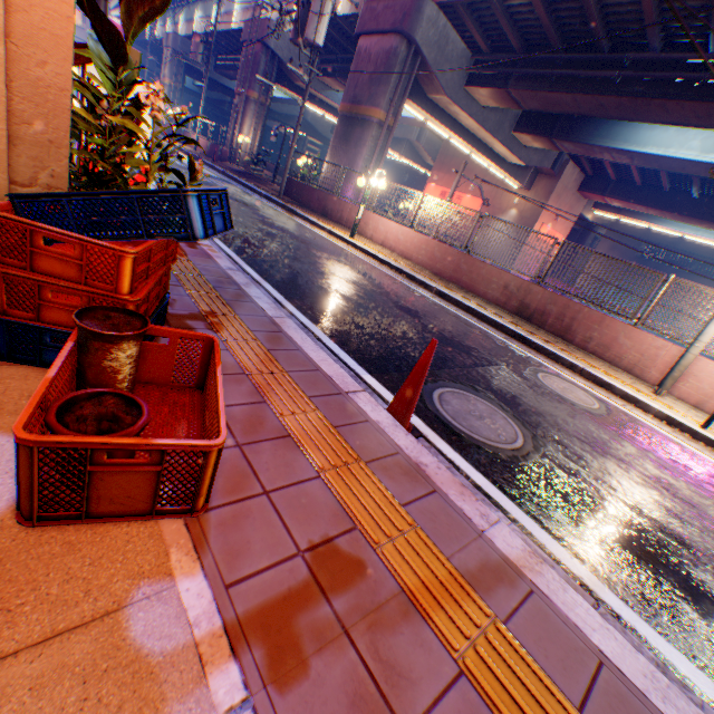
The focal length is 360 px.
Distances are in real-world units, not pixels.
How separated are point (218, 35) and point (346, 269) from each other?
37.3 meters

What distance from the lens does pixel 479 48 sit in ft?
55.8

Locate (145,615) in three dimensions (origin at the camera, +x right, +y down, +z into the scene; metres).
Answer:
(-0.68, 0.84, 1.16)

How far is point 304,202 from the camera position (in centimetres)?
1772

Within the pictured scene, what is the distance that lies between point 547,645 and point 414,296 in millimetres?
7715

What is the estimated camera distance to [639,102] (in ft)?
42.2

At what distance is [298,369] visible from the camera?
2953 mm

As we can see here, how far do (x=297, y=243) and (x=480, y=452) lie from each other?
7696mm

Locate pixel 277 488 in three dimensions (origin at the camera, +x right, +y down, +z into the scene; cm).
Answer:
(-40, 66, 180)

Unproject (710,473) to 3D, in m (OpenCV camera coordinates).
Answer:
(4.94, 1.63, 5.00)

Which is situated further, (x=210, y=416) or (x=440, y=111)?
(x=440, y=111)

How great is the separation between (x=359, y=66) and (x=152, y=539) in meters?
21.4

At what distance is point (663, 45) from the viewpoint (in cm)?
1217

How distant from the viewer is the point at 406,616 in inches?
57.4

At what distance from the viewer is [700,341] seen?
6.94 metres

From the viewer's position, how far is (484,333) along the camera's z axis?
25.9 ft

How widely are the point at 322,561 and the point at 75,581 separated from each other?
0.87m

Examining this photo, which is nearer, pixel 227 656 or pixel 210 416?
pixel 227 656

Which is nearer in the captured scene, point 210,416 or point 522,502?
point 210,416

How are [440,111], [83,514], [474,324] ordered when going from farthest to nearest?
1. [440,111]
2. [474,324]
3. [83,514]

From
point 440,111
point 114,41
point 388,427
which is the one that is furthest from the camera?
point 440,111

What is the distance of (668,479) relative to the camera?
4.29m

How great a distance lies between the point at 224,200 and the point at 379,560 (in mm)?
2245
